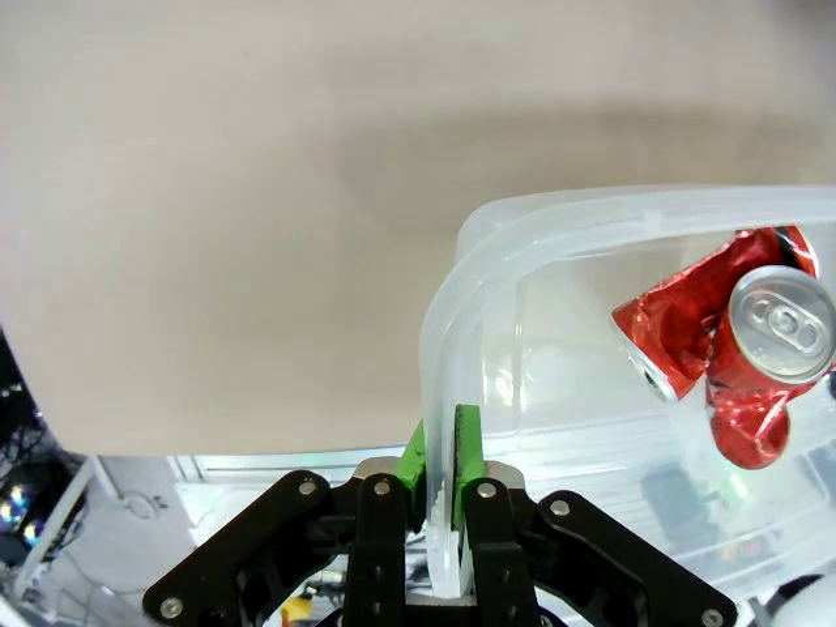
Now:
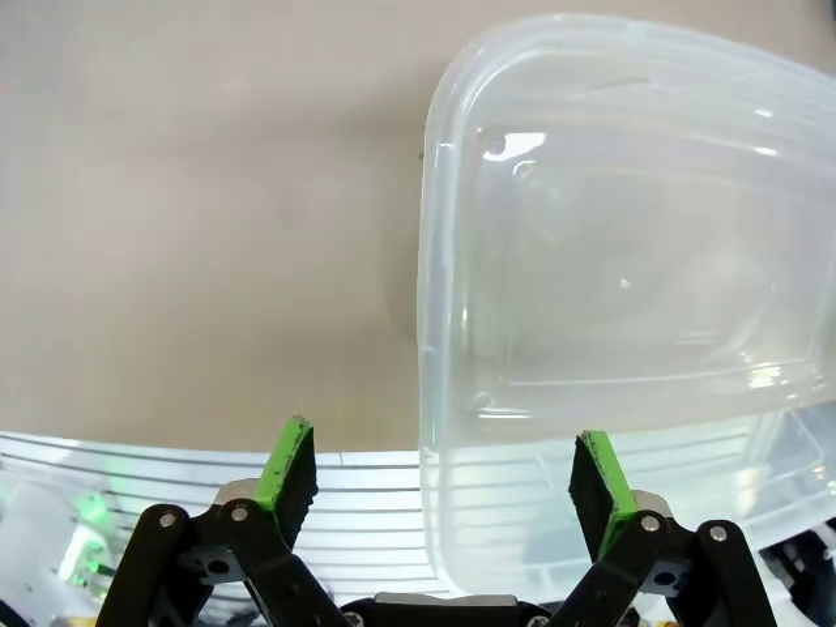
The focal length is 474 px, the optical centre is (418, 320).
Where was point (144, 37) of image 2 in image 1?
[519, 183]
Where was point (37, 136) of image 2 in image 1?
[425, 239]
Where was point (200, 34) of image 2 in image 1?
[558, 188]
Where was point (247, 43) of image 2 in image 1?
[586, 197]
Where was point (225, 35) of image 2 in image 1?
[573, 191]
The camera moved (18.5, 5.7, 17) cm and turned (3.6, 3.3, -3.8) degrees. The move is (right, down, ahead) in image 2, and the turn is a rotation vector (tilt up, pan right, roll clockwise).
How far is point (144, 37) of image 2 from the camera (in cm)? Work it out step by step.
In image 1: (519, 183)
Lens distortion: too large to triangulate
Depth by eye ~ 16.3 cm
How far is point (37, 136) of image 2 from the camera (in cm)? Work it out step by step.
In image 1: (425, 239)
Lens distortion: too large to triangulate
Depth by eye ~ 17.3 cm
